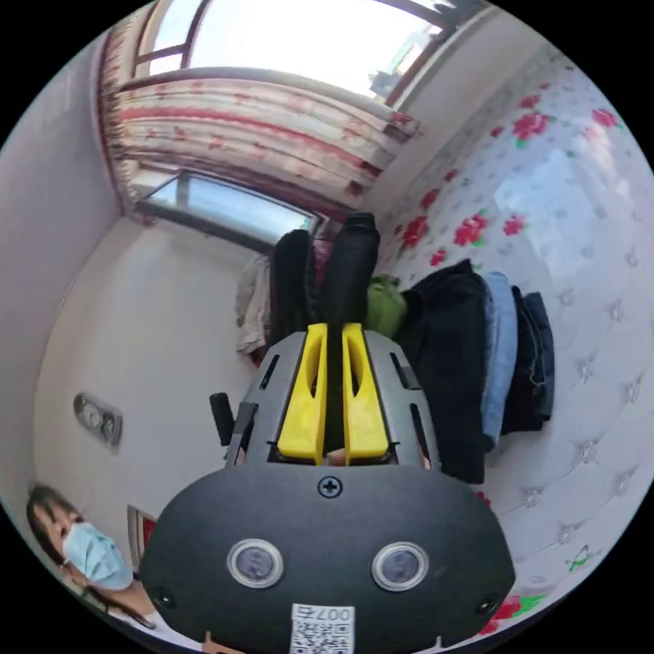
From the viewpoint of this photo, the surface at (335,499) is five centimetres away.
The segment joining the surface at (364,161) and the surface at (335,499) has a length of one hundred fifty centimetres.
Judging by eye, the surface at (445,201) is seventy-eight centimetres from the camera.
Looking through the camera, the surface at (388,195) is about one hundred seventeen centimetres away.
The distance of the surface at (391,186) from the surface at (230,334) is about one hundred seventy centimetres.
